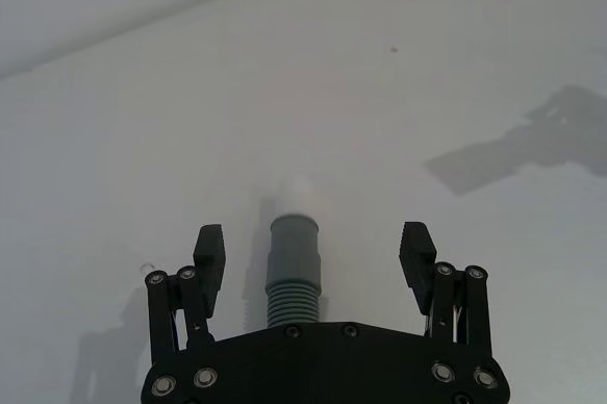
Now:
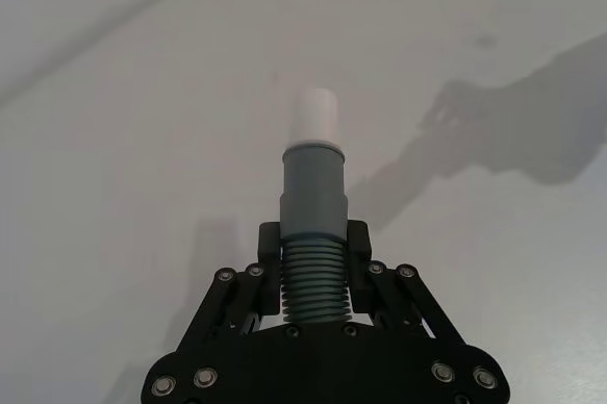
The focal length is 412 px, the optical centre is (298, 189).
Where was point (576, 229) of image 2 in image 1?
out of view
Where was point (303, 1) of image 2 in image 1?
out of view
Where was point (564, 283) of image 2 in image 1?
out of view
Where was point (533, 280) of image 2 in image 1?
out of view
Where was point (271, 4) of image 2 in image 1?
out of view
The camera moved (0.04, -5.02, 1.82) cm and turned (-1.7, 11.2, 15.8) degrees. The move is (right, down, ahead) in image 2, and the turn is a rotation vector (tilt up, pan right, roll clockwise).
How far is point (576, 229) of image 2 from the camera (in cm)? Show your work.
In image 1: out of view, so can't triangulate
Depth by eye: about 24.1 cm
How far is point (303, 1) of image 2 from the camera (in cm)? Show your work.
In image 1: out of view, so can't triangulate
Depth by eye: about 36.5 cm
